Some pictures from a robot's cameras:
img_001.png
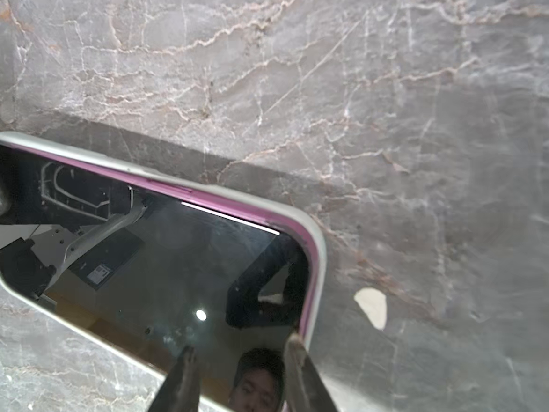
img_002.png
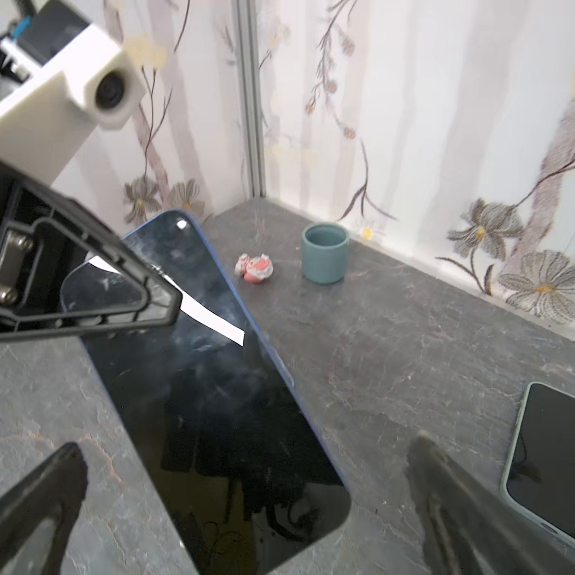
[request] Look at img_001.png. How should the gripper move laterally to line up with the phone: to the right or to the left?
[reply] Left.
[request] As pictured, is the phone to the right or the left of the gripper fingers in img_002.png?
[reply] Right.
